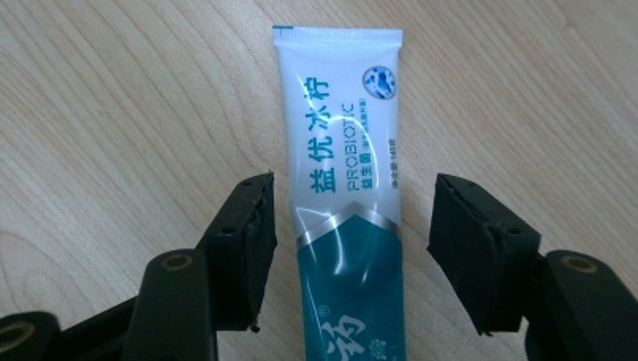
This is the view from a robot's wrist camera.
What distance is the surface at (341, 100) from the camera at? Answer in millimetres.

111 mm.

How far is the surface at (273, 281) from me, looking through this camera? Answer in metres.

0.126 m.

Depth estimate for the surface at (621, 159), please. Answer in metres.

0.124 m.

